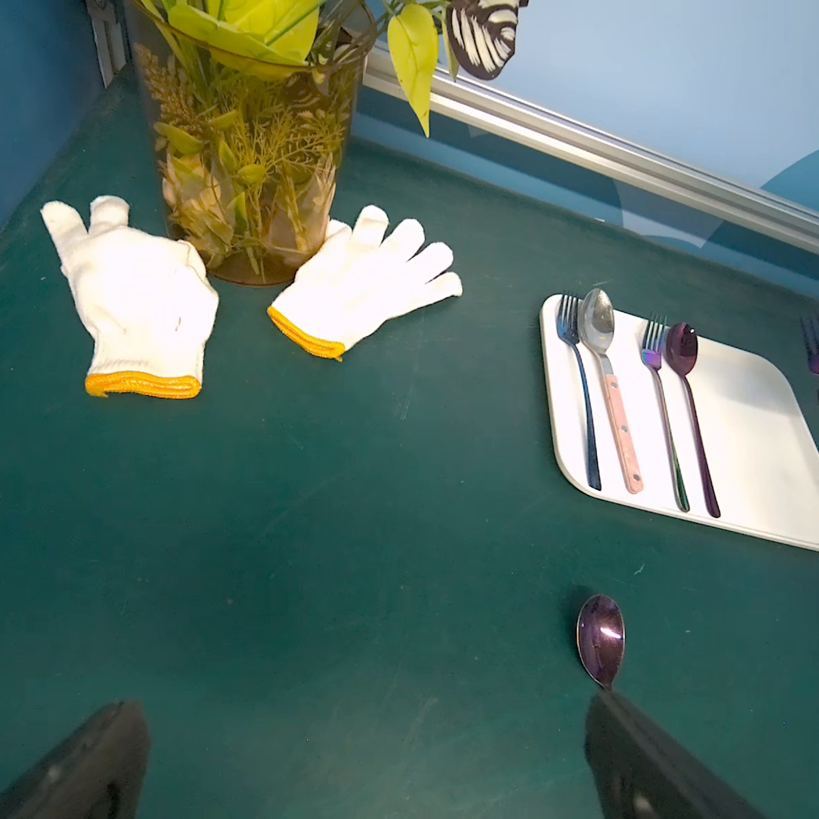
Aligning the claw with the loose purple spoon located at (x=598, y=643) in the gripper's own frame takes 153 millimeters right and 169 millimeters down.
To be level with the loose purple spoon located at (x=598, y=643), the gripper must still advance 149 millimeters.
